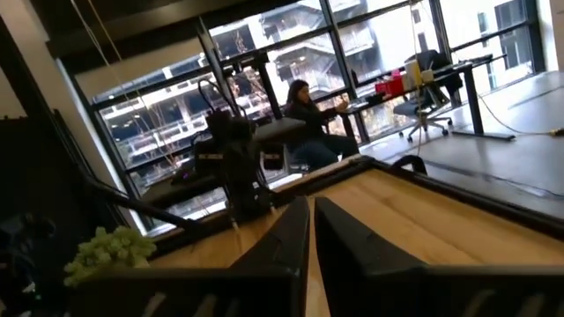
Q1. From where the camera stands, is the spot at pixel (x=144, y=95) or the person at (x=304, y=109) closer? Answer in JSON.
A1. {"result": "person at (x=304, y=109)"}

Q2. From where the camera stands, is the spot at pixel (x=313, y=142) or the spot at pixel (x=272, y=26) closer? Answer in JSON.
A2. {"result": "spot at pixel (x=313, y=142)"}

Q3. From where the camera stands, is the spot at pixel (x=6, y=208) or the spot at pixel (x=325, y=84) closer? Answer in JSON.
A3. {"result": "spot at pixel (x=6, y=208)"}

Q4. What depth would a depth sensor at the camera report for the spot at pixel (x=376, y=145) (cm)? Answer in JSON.
A4. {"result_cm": 365}

Q5. Depth estimate for the spot at pixel (x=519, y=102), please. Report lengths in cm. Answer in JSON.
A5. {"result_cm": 348}

Q6. how far is it the spot at pixel (x=313, y=142) to the person at (x=304, y=109)
Report lengths in cm. Answer in JSON.
A6. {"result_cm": 45}

Q7. What's the straight distance from the spot at pixel (x=325, y=84) over to the spot at pixel (x=519, y=102) (cm)? Answer in JSON.
A7. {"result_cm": 235}

Q8. Measure the spot at pixel (x=272, y=26) to the spot at pixel (x=6, y=208), straight line. Report lengths in cm. Answer in JSON.
A8. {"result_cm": 335}

